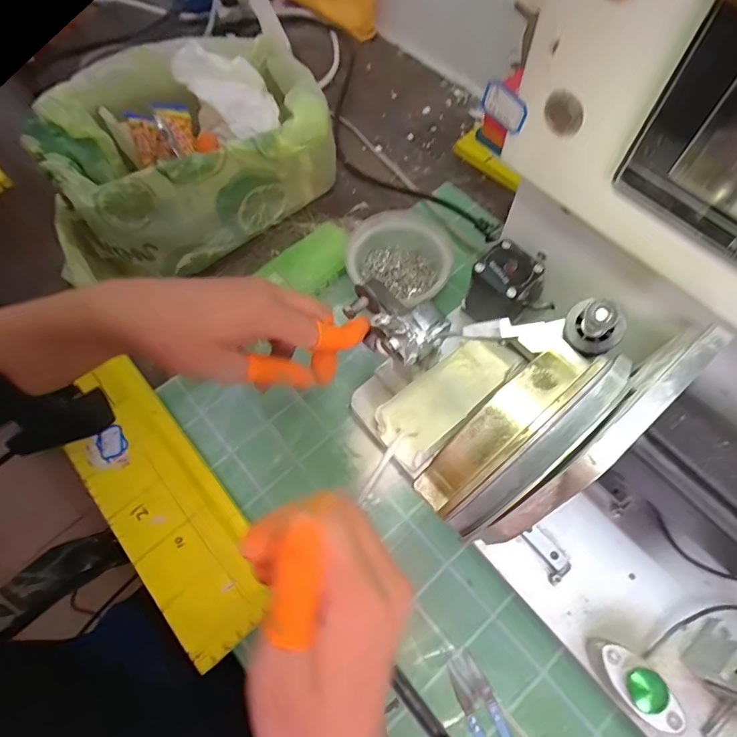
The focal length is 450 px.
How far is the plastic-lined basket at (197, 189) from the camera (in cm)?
45.0
